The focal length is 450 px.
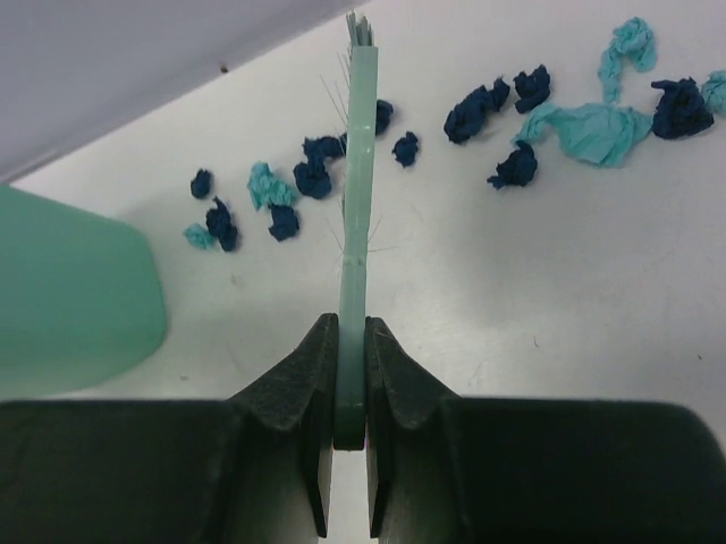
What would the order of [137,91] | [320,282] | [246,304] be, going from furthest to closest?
[137,91] > [246,304] > [320,282]

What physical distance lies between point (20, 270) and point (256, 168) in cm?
23.0

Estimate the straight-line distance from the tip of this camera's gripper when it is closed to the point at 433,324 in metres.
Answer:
0.26

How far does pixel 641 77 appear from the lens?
0.36 meters

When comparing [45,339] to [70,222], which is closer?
[45,339]

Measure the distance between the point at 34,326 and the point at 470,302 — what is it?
379 millimetres

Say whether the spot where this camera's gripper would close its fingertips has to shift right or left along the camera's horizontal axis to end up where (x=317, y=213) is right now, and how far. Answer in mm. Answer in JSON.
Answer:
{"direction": "left", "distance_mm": 42}

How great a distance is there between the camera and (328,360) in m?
0.10

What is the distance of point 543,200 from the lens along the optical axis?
0.38 metres

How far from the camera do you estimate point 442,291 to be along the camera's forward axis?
0.40 m

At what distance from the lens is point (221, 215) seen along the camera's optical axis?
498 millimetres

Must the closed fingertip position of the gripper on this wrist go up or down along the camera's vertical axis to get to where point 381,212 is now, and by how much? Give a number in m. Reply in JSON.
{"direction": "up", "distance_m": 0.075}

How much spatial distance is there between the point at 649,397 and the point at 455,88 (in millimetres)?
310

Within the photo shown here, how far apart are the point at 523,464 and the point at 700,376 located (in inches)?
14.80

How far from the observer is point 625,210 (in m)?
0.35

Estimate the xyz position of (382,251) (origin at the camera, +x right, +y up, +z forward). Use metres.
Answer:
(0.021, 0.019, 0.431)

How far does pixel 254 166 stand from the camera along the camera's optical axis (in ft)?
1.53

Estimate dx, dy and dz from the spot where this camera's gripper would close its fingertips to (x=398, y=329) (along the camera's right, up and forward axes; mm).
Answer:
(38, -36, 265)

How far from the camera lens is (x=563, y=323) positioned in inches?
14.15

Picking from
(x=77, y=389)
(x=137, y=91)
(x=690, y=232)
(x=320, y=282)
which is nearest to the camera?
(x=690, y=232)

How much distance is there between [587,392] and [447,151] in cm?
23.9

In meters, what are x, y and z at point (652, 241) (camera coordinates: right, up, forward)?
(0.226, 0.022, 0.342)

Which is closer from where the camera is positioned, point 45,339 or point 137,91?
point 45,339

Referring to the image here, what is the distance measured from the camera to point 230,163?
1.708ft

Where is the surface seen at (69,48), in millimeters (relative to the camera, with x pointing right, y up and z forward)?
(-324, 248, 491)

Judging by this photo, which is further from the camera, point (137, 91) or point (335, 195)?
point (137, 91)

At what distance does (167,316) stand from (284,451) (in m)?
0.53
